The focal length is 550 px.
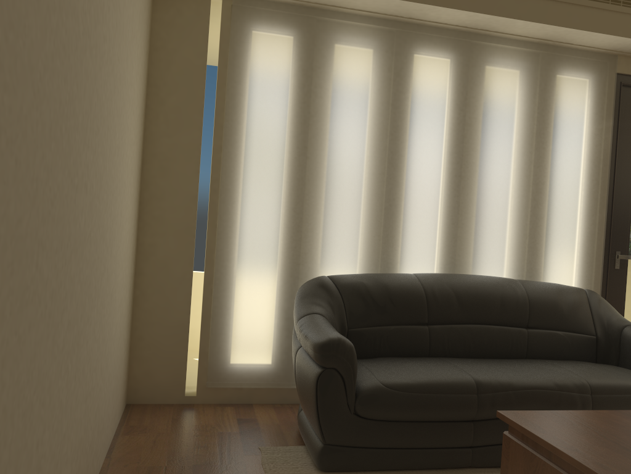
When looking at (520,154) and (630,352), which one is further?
(520,154)

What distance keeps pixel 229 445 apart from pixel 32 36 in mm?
2280

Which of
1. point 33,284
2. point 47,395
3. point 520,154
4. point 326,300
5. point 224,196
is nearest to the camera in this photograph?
point 33,284

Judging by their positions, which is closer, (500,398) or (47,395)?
(47,395)

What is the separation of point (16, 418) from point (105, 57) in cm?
127

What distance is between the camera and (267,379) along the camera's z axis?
3.54m

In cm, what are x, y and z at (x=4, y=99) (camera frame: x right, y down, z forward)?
(-56, -25, 99)

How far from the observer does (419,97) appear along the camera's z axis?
146 inches

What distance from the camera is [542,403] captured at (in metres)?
2.78

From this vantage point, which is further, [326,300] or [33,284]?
[326,300]

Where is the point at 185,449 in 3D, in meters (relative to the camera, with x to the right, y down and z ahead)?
(-0.66, 1.07, 2.75)

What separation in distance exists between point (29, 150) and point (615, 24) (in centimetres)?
389

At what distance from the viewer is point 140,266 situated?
3376 mm

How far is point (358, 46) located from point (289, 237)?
134 centimetres

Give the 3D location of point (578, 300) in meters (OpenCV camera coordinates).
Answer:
(1.74, 0.42, 3.62)

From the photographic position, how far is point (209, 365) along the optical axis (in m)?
3.46

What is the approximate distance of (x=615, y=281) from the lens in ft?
13.5

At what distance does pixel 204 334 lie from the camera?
3466mm

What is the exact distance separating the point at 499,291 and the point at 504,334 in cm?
27

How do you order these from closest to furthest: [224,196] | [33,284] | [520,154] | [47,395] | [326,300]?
[33,284]
[47,395]
[326,300]
[224,196]
[520,154]

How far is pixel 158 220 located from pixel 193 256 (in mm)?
311

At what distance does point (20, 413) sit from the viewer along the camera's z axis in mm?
1207

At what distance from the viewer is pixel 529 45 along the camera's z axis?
3.88 meters
